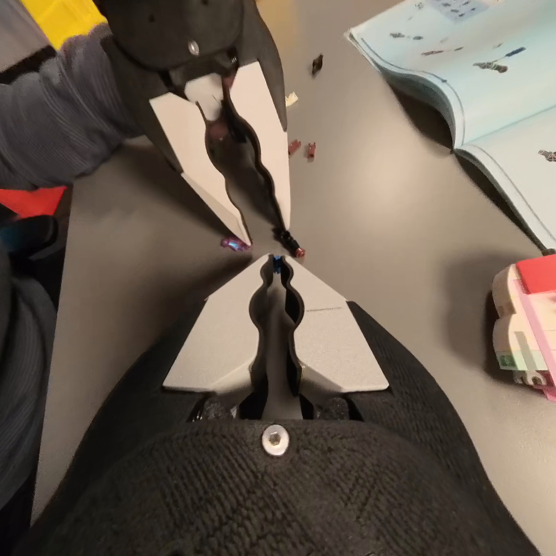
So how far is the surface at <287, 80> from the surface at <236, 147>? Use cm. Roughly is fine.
about 10cm

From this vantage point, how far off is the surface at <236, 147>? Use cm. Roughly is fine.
about 23cm

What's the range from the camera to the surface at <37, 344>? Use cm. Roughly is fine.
about 28cm

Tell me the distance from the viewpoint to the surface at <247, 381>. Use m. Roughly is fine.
about 0.07m

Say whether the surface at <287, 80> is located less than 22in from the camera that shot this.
yes

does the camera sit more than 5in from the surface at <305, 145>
yes

